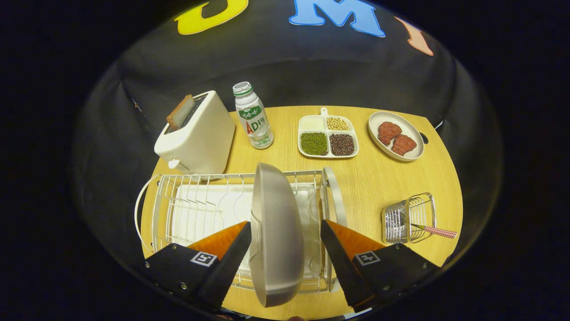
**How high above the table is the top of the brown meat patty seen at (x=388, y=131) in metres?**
0.027 metres

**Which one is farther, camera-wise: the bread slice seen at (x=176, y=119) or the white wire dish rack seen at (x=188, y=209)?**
the white wire dish rack

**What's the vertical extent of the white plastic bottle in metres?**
0.193 metres

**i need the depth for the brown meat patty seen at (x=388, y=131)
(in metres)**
0.357 metres

